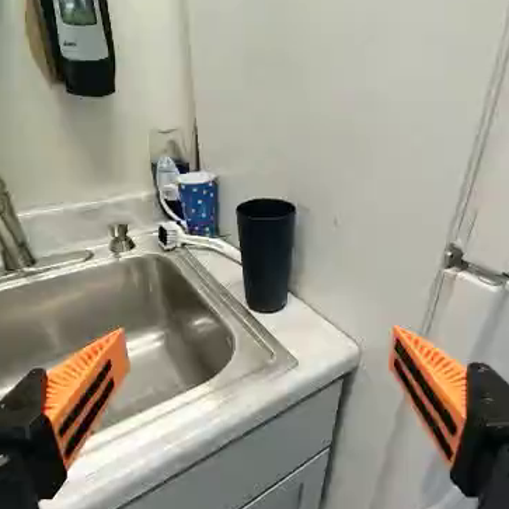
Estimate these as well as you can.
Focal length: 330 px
> Split the photo with one vertical cut so the metal faucet and the black cup land in different parts: is the black cup in the right or left part?
a. left
b. right
b.
> If I tell someone standing where the camera is to look left of the metal faucet to find the black cup, is that correct advice?
a. yes
b. no
b.
> Suppose the sink seen at column 75, row 304 moved straight down the image without any sideways drift. Would it end up in the right half of the frame?
a. no
b. yes
a.
